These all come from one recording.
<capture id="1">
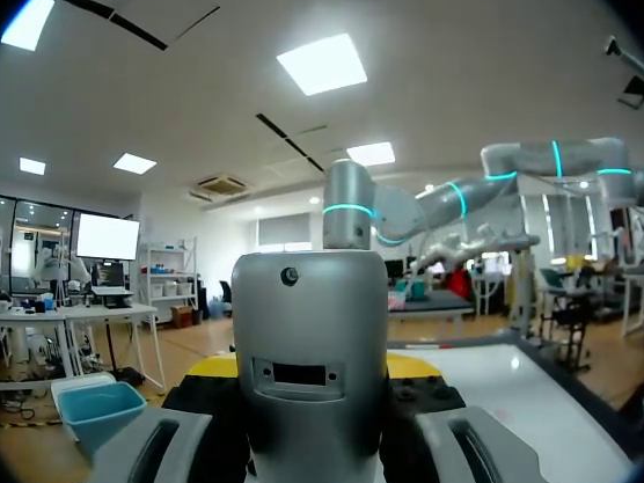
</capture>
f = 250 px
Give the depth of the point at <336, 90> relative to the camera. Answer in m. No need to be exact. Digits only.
2.0
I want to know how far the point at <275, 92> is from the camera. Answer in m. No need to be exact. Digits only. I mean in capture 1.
2.0
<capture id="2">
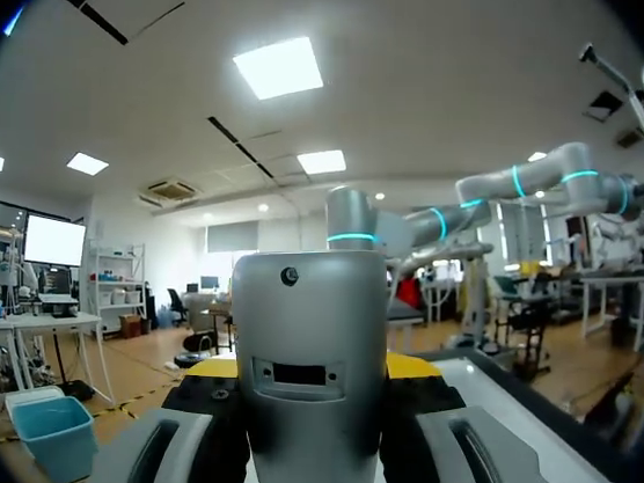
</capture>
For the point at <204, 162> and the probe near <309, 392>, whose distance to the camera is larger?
point at <204, 162>
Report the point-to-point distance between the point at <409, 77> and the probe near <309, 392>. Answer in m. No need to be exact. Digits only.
2.3
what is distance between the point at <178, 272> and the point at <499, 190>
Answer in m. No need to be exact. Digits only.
5.9
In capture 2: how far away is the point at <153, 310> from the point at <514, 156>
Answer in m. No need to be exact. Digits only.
7.1
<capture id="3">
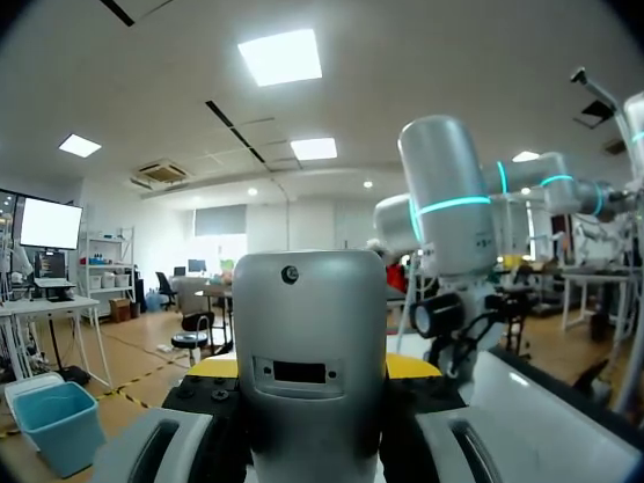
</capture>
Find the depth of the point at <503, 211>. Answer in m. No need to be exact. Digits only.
3.9
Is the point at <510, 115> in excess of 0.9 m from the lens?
Yes
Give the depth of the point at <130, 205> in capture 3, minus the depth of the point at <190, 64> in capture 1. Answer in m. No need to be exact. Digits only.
2.5
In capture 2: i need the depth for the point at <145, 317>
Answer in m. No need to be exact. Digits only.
3.6
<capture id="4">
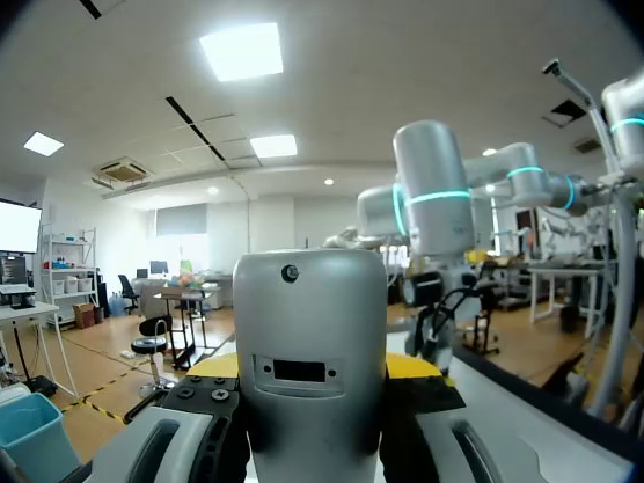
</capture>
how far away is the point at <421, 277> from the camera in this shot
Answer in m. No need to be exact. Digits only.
0.3
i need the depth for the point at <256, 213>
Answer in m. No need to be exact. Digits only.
4.9
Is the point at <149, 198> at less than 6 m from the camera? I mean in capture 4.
Yes
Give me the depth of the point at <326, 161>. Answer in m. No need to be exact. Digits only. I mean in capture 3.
3.9
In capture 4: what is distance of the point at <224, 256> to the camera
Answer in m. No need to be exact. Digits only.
4.8
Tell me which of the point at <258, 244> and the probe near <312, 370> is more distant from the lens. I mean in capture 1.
point at <258, 244>
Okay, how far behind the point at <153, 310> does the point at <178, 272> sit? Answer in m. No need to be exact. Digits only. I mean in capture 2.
1.0
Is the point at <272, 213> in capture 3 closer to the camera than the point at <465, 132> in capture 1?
No
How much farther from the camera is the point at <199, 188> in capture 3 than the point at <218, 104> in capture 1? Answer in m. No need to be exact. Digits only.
2.2
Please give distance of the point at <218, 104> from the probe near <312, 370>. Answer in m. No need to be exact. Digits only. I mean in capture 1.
2.6
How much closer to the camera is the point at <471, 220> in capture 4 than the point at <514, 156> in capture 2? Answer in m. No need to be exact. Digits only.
2.5
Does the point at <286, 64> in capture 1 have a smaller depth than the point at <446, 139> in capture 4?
No
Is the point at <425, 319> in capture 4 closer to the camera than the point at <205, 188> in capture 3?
Yes
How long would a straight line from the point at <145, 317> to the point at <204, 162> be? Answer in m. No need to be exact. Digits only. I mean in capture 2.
3.1
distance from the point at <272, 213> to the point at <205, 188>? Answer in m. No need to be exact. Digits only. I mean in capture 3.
1.5
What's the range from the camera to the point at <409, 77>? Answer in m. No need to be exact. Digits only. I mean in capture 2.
1.7
